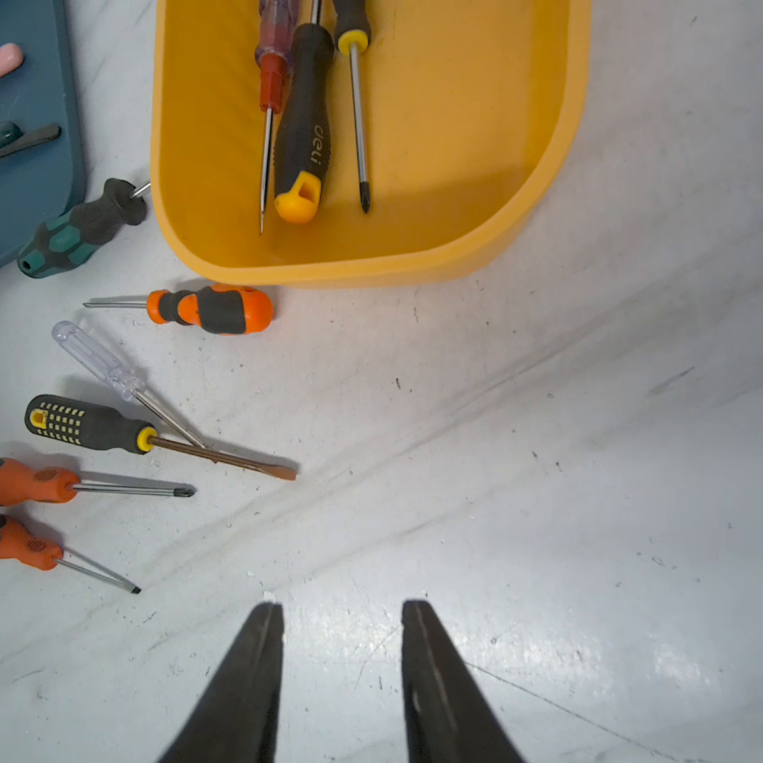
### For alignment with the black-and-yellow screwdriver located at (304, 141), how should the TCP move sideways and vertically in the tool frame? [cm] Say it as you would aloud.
Left two centimetres, up nine centimetres.

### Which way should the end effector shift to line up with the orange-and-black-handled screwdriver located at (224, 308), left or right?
Left.

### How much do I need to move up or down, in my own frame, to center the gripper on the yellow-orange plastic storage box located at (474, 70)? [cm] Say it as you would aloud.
Up twelve centimetres.

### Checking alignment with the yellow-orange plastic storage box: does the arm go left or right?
Right.

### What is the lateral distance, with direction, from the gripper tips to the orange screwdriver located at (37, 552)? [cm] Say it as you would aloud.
Left twenty-one centimetres.

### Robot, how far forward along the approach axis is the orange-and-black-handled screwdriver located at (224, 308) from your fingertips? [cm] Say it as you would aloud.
Fifteen centimetres.

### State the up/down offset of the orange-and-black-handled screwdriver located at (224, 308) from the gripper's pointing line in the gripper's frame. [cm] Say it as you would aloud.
Up two centimetres.

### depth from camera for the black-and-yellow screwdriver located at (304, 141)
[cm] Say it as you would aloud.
Twenty centimetres.

